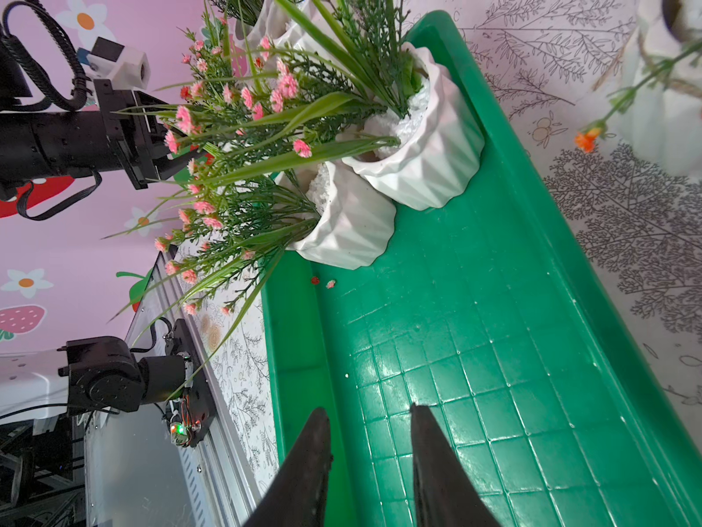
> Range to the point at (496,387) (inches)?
7.9 inches
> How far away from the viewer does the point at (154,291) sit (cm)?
66.3 centimetres
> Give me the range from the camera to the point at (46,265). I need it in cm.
58.6 centimetres
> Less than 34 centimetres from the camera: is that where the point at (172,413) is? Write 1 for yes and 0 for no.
0
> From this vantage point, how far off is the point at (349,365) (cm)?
28.6 centimetres
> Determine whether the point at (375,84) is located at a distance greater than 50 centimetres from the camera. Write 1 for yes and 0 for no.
0
